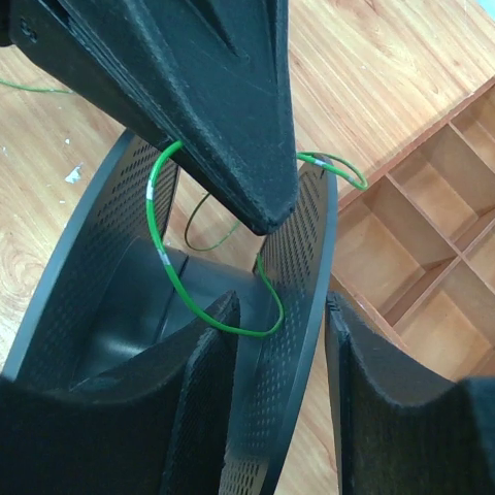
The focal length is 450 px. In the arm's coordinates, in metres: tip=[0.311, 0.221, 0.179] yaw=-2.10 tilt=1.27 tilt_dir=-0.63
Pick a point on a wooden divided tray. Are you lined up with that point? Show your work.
Wooden divided tray: pixel (480, 226)
Going straight down, the gripper lands at: (283, 303)
Offset right in the picture: about 0.201 m
Offset up in the picture: about 0.114 m
Picture right, in the arm's axes = (cos(yaw), sin(yaw)) = (cos(-2.10), sin(-2.10)) = (-0.505, -0.863)
Picture up, in the arm's axes = (-sin(yaw), cos(yaw)) = (0.863, -0.505)
Move = offset right * picture right + offset up * picture up = 0.201 * (-0.505, -0.863) + 0.114 * (0.863, -0.505) = (-0.003, -0.231) m
Target = tip + move = (0.311, 0.221) + (-0.003, -0.231) = (0.308, -0.010) m
Length of the move = sqrt((-0.003)^2 + (-0.231)^2) = 0.231 m
Lined up (within 0.02 m)? 0.231 >= 0.02, so no
